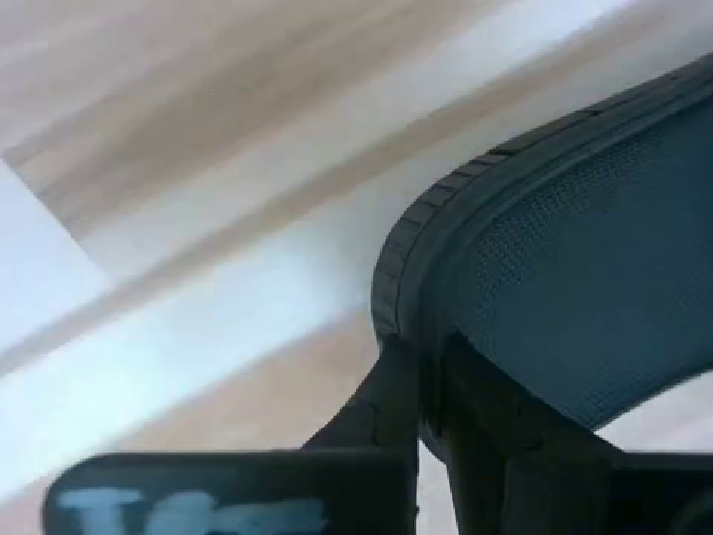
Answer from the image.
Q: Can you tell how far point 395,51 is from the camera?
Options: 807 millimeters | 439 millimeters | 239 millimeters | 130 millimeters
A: 130 millimeters
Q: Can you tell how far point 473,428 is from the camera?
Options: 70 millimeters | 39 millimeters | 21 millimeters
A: 70 millimeters
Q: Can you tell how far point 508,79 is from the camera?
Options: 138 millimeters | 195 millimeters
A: 138 millimeters
